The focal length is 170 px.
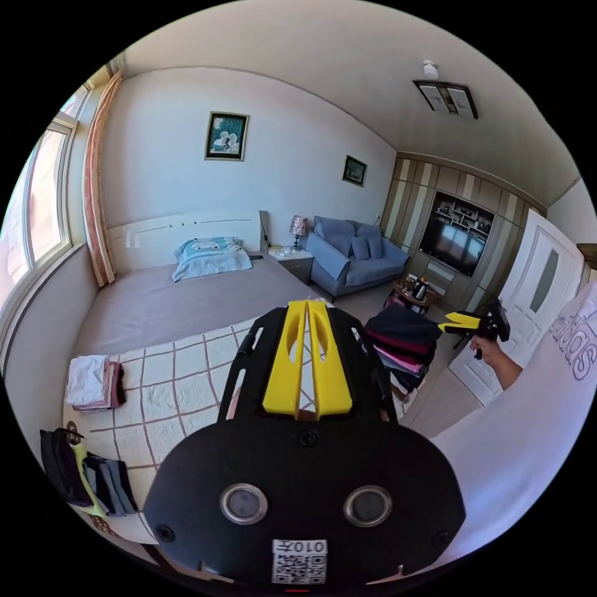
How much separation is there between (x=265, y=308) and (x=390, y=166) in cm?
422.3

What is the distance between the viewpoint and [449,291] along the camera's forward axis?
9.685ft

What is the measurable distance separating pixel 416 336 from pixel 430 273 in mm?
3571

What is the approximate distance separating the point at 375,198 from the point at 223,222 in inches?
124.91

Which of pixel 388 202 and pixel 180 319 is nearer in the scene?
pixel 180 319

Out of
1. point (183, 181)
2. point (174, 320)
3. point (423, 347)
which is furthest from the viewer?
point (183, 181)

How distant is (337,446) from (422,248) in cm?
445.6

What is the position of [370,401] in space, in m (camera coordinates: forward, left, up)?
(0.062, -0.029, -0.040)

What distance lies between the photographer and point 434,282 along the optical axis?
10.444 feet

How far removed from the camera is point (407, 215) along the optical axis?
10.833 ft

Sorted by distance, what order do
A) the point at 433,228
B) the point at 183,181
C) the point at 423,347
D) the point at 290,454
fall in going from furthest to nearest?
1. the point at 433,228
2. the point at 183,181
3. the point at 423,347
4. the point at 290,454

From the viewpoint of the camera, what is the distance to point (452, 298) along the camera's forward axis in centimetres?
291.7

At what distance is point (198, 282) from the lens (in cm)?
145.3

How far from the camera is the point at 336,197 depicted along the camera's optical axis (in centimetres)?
266.2

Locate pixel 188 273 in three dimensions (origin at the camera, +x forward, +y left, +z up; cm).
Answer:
(149.1, 109.8, 29.4)

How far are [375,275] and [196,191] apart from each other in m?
2.92

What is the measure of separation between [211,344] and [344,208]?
10.163 ft

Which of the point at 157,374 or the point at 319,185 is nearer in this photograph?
the point at 157,374

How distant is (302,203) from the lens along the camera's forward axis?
2394mm

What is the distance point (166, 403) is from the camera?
0.57m

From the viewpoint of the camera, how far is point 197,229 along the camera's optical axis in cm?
175.4

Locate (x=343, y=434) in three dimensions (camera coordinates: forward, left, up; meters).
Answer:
(0.047, -0.014, -0.043)

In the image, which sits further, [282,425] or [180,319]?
[180,319]
